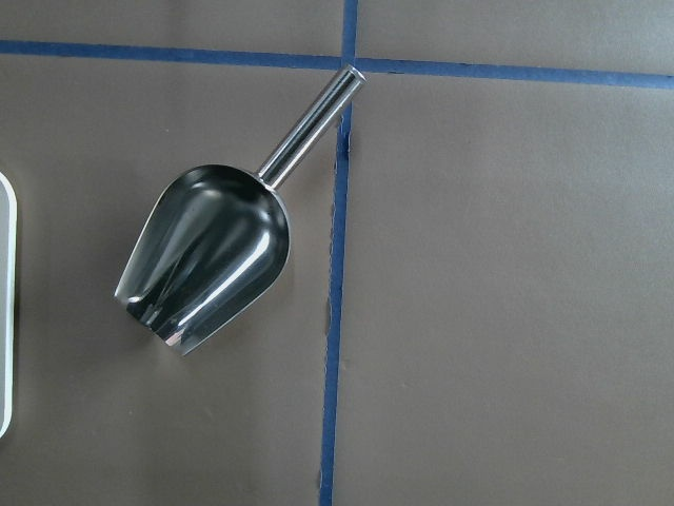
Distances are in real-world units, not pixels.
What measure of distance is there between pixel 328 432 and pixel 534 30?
0.35 meters

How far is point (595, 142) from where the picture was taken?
37.3 centimetres

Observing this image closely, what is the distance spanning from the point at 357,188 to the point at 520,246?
5.27 inches

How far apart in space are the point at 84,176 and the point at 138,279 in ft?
0.31

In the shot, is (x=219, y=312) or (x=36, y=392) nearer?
(x=219, y=312)

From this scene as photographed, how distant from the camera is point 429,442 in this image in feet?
1.25

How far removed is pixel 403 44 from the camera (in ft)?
1.21

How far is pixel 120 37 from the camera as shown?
364 mm

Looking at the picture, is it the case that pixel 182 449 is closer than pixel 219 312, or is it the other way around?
pixel 219 312

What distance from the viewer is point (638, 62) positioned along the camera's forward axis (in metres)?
0.37

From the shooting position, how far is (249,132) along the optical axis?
36.9cm

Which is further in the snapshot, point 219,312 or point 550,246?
point 550,246

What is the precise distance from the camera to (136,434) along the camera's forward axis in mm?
379

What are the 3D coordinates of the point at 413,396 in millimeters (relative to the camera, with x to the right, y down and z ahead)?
(59, 114, 380)

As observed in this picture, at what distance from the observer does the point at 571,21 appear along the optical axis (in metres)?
0.37

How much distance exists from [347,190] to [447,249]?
0.294 ft

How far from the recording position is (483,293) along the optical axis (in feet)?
1.24

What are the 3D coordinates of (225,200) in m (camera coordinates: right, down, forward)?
(-0.077, -0.035, 0.334)

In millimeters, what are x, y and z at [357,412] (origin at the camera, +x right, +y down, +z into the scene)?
(15, 126, 380)

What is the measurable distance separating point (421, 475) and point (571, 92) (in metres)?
0.32

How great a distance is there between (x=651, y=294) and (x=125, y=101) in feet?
1.41
